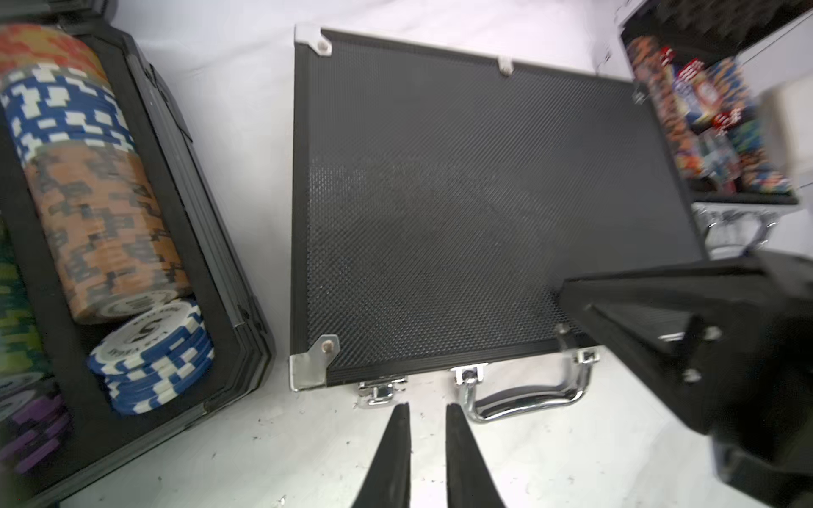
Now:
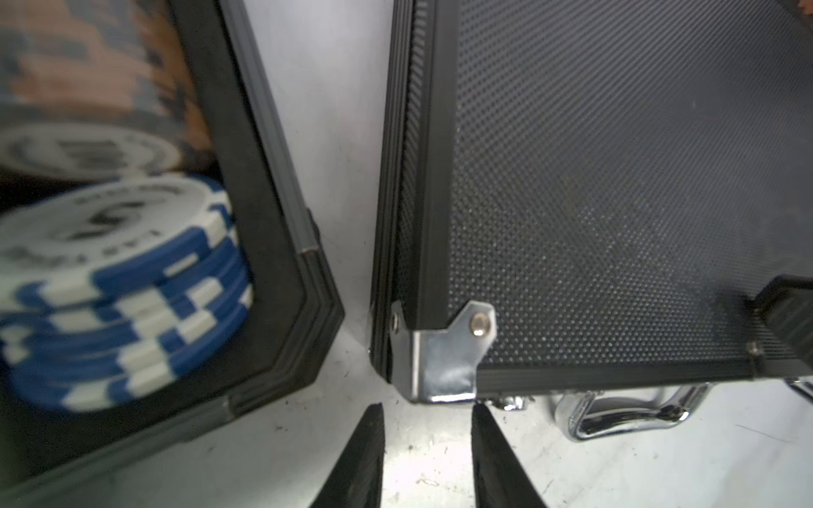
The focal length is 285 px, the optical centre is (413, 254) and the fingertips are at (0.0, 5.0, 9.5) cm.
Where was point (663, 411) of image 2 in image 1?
[567, 393]
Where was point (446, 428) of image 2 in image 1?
[374, 426]
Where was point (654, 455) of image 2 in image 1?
[569, 430]
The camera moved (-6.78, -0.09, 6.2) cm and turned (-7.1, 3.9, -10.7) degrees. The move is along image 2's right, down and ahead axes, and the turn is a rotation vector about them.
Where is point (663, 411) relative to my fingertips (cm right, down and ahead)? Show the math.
Same point in image 1: (567, 393)
Lens distortion: small
With the camera's turn undone = (567, 393) rotated by (7.1, -3.9, 10.7) degrees = (513, 370)
Disparity in x = 513 - 663 = -150 px
Pixels from centre = 513 - 413 = 100 px
Depth = (focal length * move right - pixels from centre * move ahead) / disparity = (285 * (-6.78) - 100 * 6.2) / (-150) = (-1932.3 - 620) / (-150) = -2552.3 / (-150) = 17.0 cm
Right of the camera ≈ 14.9 cm
Down from the camera ≈ 8.8 cm
From the fingertips = (right, down, depth) - fingertips = (14.9, 8.8, 17.0) - (0.0, 5.0, 9.5) = (14.9, 3.8, 7.5) cm
Between the fingers? no
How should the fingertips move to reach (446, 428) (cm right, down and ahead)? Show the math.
Same point in image 1: (374, 426)
Lens distortion: small
With the camera's turn undone = (374, 426) rotated by (7.1, -3.9, 10.7) degrees = (330, 372)
Disparity in x = 330 - 446 = -116 px
Pixels from centre = 330 - 413 = -83 px
Depth = (focal length * move right - pixels from centre * move ahead) / disparity = (285 * (-6.78) - (-83) * 6.2) / (-116) = (-1932.3 - (-514.6)) / (-116) = -1417.7 / (-116) = 12.2 cm
Right of the camera ≈ 1.4 cm
Down from the camera ≈ 7.0 cm
From the fingertips = (right, down, depth) - fingertips = (1.4, 7.0, 12.2) - (0.0, 5.0, 9.5) = (1.4, 2.0, 2.7) cm
Between the fingers? no
